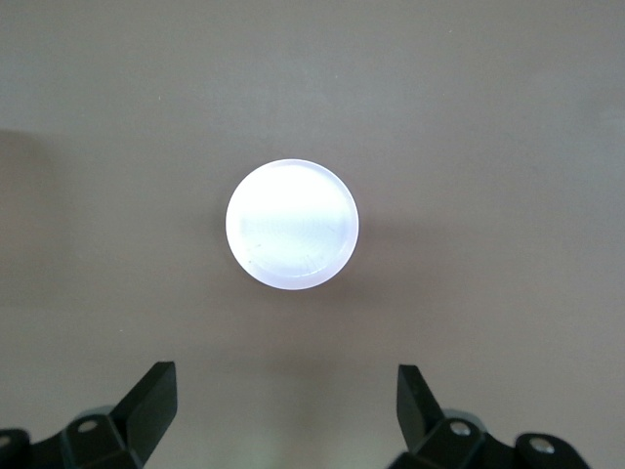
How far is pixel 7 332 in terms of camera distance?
1.897 feet

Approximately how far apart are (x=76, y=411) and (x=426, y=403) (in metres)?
0.687

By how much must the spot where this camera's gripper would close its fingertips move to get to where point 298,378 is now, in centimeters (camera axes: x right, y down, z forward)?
(-1.5, 16.6, 43.4)

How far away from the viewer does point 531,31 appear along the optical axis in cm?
49.7

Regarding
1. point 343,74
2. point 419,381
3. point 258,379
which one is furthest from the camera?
point 258,379

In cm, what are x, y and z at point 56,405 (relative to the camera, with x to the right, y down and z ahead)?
(-41.8, 27.5, 60.5)

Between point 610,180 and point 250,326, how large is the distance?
1.868ft

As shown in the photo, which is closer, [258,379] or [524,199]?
[524,199]

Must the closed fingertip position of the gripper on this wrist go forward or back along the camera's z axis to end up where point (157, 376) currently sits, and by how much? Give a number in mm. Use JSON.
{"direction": "back", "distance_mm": 29}

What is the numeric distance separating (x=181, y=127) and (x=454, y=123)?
1.238 feet

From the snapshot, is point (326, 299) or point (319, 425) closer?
point (326, 299)

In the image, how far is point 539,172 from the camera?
535mm

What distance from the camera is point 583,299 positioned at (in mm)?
574

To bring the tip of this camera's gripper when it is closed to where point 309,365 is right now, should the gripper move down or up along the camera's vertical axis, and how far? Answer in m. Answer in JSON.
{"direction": "down", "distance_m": 0.144}

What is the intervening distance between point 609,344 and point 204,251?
2.115ft

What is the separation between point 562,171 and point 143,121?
59.3cm

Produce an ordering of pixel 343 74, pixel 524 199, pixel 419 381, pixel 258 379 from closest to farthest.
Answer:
1. pixel 419 381
2. pixel 343 74
3. pixel 524 199
4. pixel 258 379

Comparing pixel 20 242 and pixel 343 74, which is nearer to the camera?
pixel 343 74

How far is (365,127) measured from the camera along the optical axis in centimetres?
52.1

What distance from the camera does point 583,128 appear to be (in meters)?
0.523

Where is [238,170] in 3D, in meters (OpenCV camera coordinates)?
(-0.107, -0.092, 0.532)

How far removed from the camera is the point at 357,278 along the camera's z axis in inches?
22.24

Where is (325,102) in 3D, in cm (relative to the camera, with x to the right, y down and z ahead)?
(1.5, -18.2, 51.4)

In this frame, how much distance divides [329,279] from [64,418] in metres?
0.490

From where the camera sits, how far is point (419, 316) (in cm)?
57.7

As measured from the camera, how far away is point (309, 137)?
52.3cm

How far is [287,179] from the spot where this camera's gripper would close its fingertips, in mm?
389
